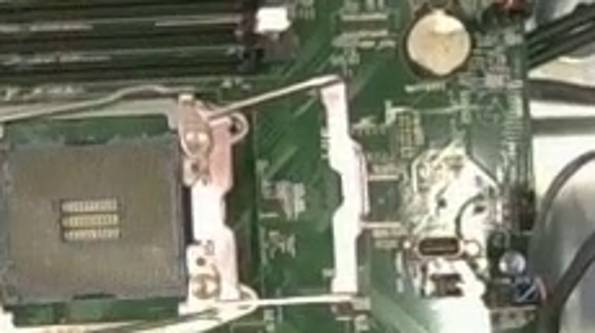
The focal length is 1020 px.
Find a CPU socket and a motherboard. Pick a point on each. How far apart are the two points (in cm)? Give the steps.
CPU socket: pixel (91, 207), depth ~ 32.3 cm
Motherboard: pixel (86, 285), depth ~ 32.3 cm
Offset across the image ~ 2.5 cm
Depth offset = 32.3 - 32.3 = 0.0 cm
Distance = sqrt(offset across the image**2 + depth offset**2) = sqrt(2.5**2 + 0.0**2) = 2.5 cm
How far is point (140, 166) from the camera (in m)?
0.323
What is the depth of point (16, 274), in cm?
32.4
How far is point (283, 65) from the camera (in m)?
0.325
